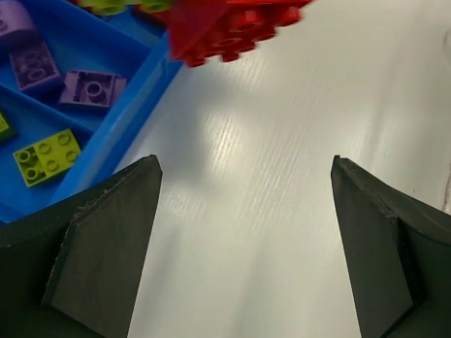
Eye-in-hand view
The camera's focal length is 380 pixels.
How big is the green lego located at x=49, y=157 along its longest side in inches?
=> Lengthwise, the green lego located at x=49, y=157 comes in at around 2 inches.
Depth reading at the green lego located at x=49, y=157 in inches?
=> Measured from the camera, the green lego located at x=49, y=157 is 12 inches away.
